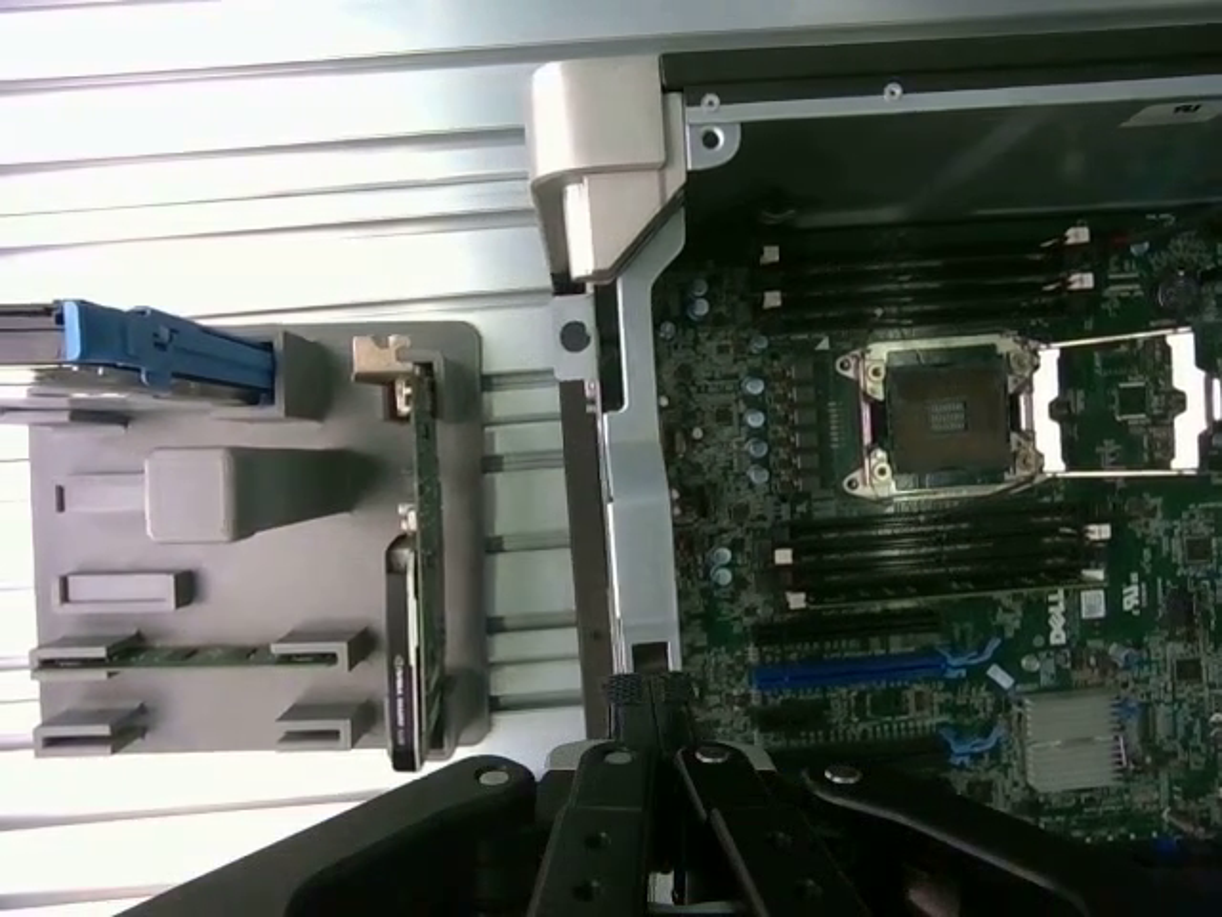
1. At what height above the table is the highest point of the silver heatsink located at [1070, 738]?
About 0.8 inches
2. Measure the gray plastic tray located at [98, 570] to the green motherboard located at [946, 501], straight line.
About 16.1 inches
